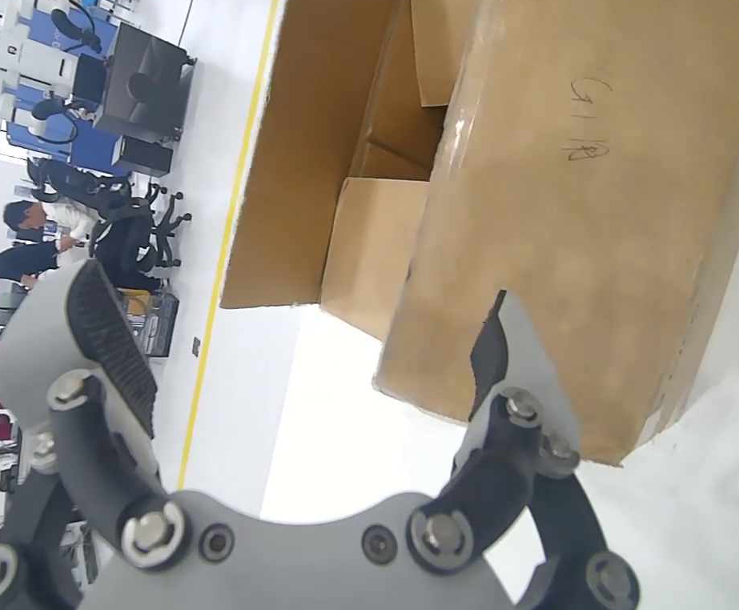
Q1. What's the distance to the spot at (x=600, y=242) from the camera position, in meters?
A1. 0.174 meters

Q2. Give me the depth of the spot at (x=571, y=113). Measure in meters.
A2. 0.170 meters

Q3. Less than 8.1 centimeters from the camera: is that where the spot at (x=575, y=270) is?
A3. no

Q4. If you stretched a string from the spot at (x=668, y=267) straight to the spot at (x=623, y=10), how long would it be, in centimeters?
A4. 10.9 centimeters

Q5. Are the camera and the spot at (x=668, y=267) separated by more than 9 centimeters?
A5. yes

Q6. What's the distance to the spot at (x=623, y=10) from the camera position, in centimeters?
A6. 16.0 centimeters

